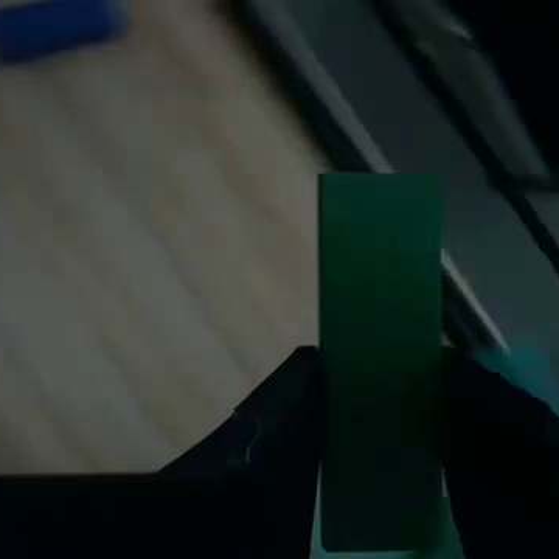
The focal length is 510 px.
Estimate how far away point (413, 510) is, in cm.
9.8
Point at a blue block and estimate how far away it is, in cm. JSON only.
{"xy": [31, 30], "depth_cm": 28.4}
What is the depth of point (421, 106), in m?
1.56
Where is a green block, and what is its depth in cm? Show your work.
Location: (379, 208)
Edges: (322, 362), (438, 362)
Apparent size = 438 - 322 = 116 px
True size ≈ 2.3 cm
Distance from the camera = focal length * true size / apparent size = 510 * 2.3 / 116 = 10.1 cm
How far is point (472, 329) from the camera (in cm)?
35.3
